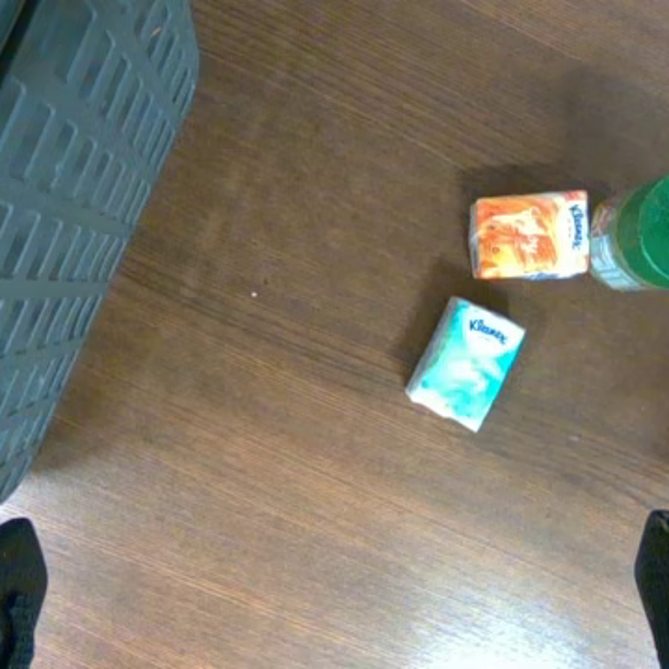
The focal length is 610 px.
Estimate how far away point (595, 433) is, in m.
0.43
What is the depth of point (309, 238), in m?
0.42
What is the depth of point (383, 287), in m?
0.42
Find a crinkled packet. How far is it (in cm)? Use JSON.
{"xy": [465, 363], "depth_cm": 39.0}
